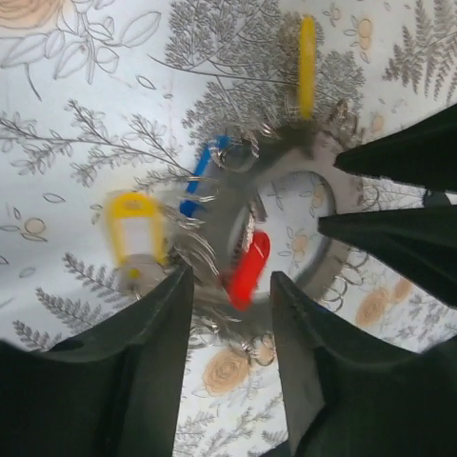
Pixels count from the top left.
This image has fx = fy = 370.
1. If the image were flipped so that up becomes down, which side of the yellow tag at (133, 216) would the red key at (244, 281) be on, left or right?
right
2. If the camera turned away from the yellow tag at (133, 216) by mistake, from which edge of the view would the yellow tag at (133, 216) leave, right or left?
left
